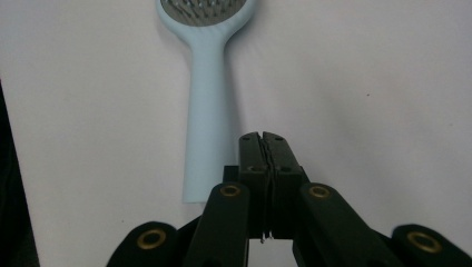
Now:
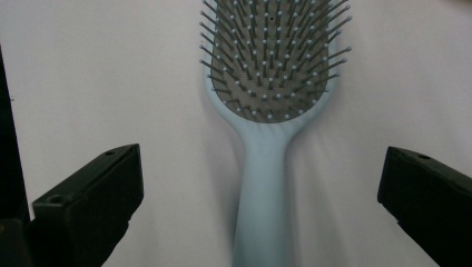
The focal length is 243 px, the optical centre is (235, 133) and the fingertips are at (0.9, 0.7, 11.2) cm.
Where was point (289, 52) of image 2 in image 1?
out of view
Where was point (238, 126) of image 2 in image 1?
[184, 33]
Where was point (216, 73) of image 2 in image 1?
out of view
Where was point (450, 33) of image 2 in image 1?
out of view
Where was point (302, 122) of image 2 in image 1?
[233, 22]
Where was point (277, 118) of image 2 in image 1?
[213, 21]
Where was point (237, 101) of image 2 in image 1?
[181, 12]
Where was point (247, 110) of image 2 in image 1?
[189, 18]
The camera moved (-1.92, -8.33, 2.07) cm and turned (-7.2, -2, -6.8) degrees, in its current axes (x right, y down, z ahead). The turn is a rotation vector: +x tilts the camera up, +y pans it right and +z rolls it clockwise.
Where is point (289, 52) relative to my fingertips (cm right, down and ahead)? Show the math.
Match in image 1: out of view, so can't triangulate
Depth by eye: about 12.3 cm
Right of the camera = (x - centre x) * depth / focal length = (289 - 235) * 12.3 / 243 = 2.7 cm
Down from the camera = (y - centre y) * depth / focal length = (52 - 133) * 12.3 / 243 = -4.1 cm
From the fingertips = (right, down, depth) - fingertips = (2.7, -4.1, 12.3) - (0.9, 0.7, 11.2) = (1.8, -4.8, 1.1) cm
Between the fingers? no
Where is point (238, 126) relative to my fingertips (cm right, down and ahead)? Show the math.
Match in image 1: (184, 33)
Lens distortion: small
Without the rotation = (184, 33) rotated by (7.2, 2, 6.8) degrees = (205, -9)
Disparity in y = -9 - 126 = -135 px
Pixels from centre = -9 - 133 = -142 px
Depth = (focal length * move down - pixels from centre * move ahead) / disparity = (243 * (-8.33) - (-142) * 2.07) / (-135) = (-2024.19 - (-293.94)) / (-135) = -1730.25 / (-135) = 12.8 cm
Right of the camera = (x - centre x) * depth / focal length = (238 - 235) * 12.8 / 243 = 0.2 cm
Down from the camera = (y - centre y) * depth / focal length = (126 - 133) * 12.8 / 243 = -0.4 cm
From the fingertips = (right, down, depth) - fingertips = (0.2, -0.4, 12.8) - (0.9, 0.7, 11.2) = (-0.7, -1.1, 1.6) cm
Between the fingers? no
